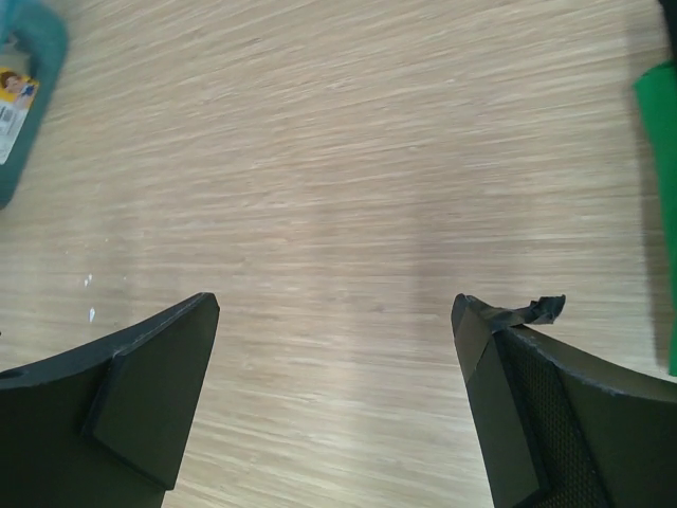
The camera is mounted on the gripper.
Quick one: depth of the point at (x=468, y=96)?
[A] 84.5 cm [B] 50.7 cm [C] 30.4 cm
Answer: [C] 30.4 cm
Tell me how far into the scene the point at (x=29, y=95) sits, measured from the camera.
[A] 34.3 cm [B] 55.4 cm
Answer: [B] 55.4 cm
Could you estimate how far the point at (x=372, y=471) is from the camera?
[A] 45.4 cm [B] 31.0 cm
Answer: [B] 31.0 cm
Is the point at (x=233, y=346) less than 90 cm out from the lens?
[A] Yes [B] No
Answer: [A] Yes
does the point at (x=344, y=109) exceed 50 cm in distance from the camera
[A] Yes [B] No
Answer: [B] No
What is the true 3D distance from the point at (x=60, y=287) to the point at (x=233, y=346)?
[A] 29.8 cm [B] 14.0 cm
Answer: [A] 29.8 cm
